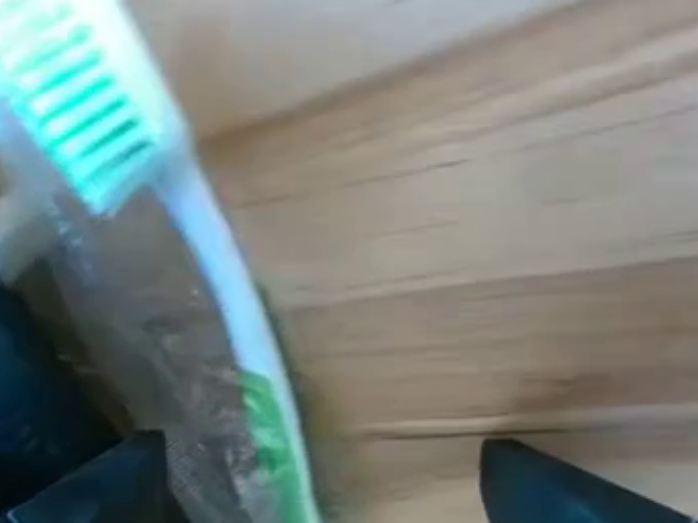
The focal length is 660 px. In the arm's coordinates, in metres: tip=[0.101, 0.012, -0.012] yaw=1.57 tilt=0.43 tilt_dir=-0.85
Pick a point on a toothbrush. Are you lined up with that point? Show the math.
Toothbrush: pixel (43, 33)
Spot straight below the gripper: (336, 450)
Offset right in the picture ≈ -0.038 m
Offset up in the picture ≈ 0.065 m
Picture right, in the arm's axes = (cos(yaw), sin(yaw)) = (cos(1.57), sin(1.57)) = (0.001, 1.000)
Picture up, in the arm's axes = (-sin(yaw), cos(yaw)) = (-1.000, 0.001)
Move = offset right × picture right + offset up × picture up = -0.038 × (0.001, 1.000) + 0.065 × (-1.000, 0.001) = (-0.065, -0.038) m
New position = tip + move = (0.101, 0.012) + (-0.065, -0.038) = (0.036, -0.026) m
Distance to move = √((-0.065)² + (-0.038)²) = 0.075 m
Lined up (within 0.02 m)? 0.075 ≥ 0.02, so no
